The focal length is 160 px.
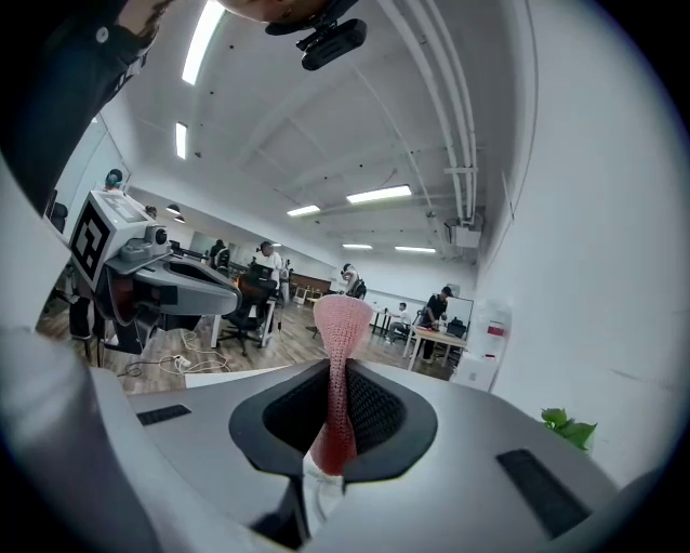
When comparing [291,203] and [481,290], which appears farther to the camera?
[291,203]

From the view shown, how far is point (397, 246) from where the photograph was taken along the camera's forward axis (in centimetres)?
498.5

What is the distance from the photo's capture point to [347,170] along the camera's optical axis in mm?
3164

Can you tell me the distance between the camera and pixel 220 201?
12.660ft

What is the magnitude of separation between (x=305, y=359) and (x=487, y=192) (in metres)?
4.017

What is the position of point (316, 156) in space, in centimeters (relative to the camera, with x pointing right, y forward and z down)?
(-57.7, 294.6, -246.2)

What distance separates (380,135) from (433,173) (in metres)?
1.185

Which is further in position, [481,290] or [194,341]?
[481,290]

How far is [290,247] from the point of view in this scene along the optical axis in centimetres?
538.2

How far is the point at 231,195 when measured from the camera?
3.992m

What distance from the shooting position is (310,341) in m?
3.009

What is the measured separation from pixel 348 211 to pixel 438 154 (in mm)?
2719

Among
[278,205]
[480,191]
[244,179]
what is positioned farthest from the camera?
[278,205]

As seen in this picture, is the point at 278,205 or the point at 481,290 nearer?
the point at 481,290

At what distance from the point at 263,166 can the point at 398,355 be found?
555.6 cm

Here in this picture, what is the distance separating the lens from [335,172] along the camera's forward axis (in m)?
3.306

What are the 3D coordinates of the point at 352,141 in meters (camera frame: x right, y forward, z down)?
(0.129, 2.428, -2.355)

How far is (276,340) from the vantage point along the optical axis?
8.503 ft

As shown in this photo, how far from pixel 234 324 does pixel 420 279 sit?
5.208 m

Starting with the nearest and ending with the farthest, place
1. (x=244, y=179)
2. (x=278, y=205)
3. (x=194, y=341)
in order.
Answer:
(x=194, y=341) < (x=244, y=179) < (x=278, y=205)

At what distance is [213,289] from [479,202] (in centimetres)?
389.8

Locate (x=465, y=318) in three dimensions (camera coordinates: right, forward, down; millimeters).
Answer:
(3326, 3911, 1146)

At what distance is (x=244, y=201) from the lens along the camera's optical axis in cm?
427.4
